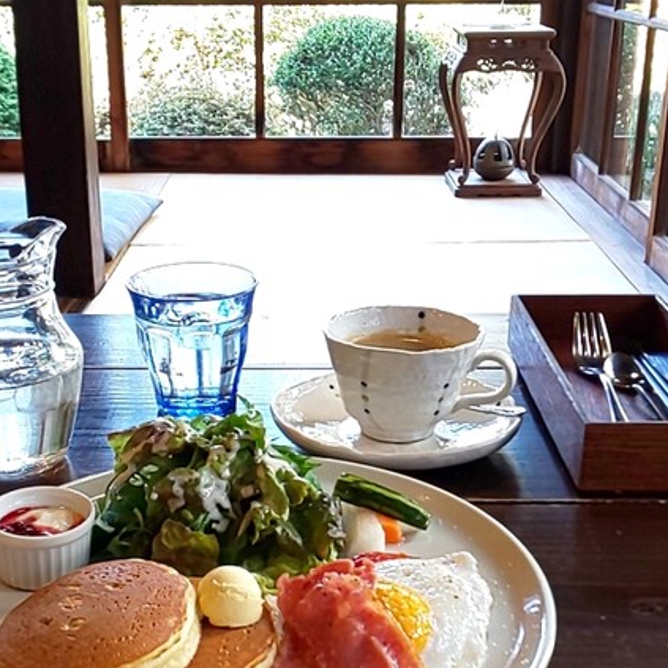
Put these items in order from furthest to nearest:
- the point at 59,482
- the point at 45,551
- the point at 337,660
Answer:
the point at 59,482 > the point at 45,551 > the point at 337,660

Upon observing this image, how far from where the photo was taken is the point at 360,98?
4.73 metres

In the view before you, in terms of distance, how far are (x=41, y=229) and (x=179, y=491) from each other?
14.6 inches

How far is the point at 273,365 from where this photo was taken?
4.00 ft

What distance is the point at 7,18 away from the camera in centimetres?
456

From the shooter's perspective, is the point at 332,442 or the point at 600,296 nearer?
the point at 332,442

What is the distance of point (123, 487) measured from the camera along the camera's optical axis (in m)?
0.78

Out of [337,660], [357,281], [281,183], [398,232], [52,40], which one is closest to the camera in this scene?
[337,660]

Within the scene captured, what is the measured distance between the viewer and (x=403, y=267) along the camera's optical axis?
3.29 meters

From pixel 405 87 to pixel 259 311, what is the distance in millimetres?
2142

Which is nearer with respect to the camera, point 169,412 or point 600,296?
point 169,412

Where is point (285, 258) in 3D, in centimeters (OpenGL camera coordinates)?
(-15, 23, -339)

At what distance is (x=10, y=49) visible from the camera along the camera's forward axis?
461cm

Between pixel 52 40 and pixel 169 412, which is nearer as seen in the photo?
pixel 169 412

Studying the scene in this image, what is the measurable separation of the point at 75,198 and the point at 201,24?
215 centimetres

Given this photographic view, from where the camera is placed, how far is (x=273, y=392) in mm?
1138

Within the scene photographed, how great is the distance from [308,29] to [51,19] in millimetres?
2237

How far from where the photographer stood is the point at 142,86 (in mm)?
4698

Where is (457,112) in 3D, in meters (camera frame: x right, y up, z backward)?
(0.47, 0.84, -4.27)

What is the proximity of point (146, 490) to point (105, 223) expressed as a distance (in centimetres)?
275

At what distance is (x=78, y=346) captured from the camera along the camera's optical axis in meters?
0.96

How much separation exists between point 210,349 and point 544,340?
358 millimetres

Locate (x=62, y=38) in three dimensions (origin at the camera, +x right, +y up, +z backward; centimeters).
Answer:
(-63, 68, -256)
